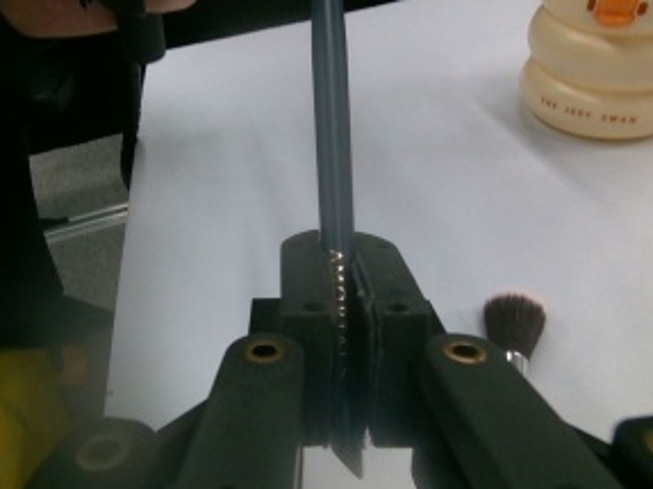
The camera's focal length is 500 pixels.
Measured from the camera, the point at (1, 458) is 9.9 in away.
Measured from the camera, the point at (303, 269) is 3.7 in away.
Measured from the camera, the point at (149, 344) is 9.5 in away.
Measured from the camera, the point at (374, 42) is 18.2 in away.
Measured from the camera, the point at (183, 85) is 17.7 in away.
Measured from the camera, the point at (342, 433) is 3.5 in away.
